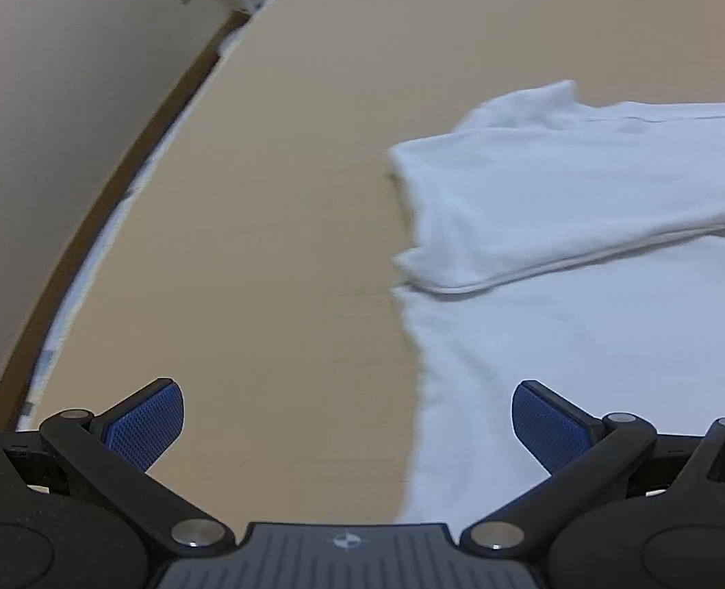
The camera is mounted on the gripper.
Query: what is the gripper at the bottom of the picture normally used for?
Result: grabbing and holding things
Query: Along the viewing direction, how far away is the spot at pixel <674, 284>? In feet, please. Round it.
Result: roughly 1ft
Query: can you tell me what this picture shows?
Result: a partly folded white piece of fabric lies on a flat tan surface, with a black gripper's two blue-padded fingers open in front of it.
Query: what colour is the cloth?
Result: the cloth is white.
